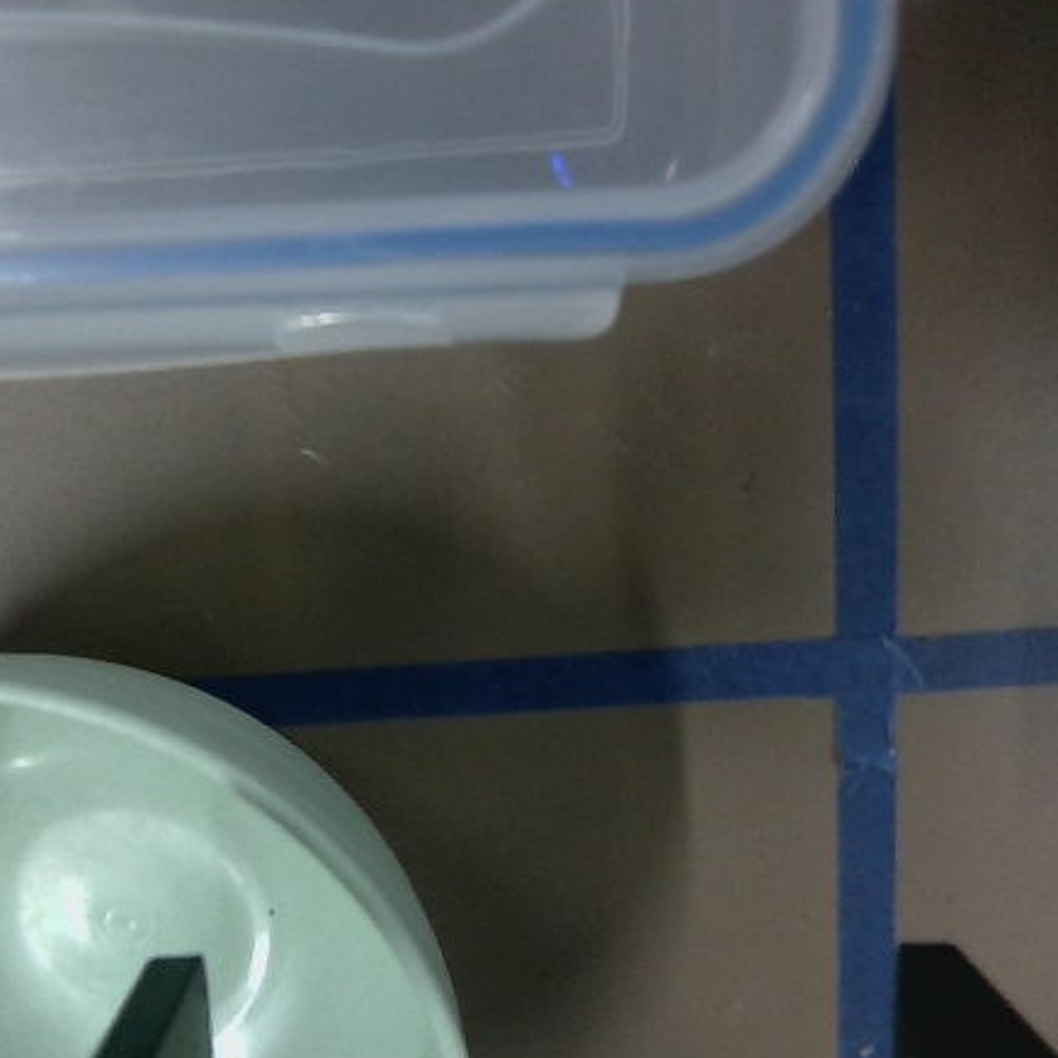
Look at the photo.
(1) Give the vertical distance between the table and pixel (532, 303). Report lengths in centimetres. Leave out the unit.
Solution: 7.1
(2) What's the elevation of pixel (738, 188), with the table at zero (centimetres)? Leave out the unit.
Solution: 7.5
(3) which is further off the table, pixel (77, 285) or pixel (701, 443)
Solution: pixel (77, 285)
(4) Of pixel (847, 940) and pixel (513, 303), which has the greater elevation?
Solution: pixel (513, 303)
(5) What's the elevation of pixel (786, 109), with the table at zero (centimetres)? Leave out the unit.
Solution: 7.4
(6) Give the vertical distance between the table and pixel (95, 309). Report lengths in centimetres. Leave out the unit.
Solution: 7.5
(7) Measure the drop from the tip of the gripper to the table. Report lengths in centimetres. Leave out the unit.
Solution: 3.9
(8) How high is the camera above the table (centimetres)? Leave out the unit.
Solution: 18.2
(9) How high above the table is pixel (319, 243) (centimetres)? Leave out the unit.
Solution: 7.7
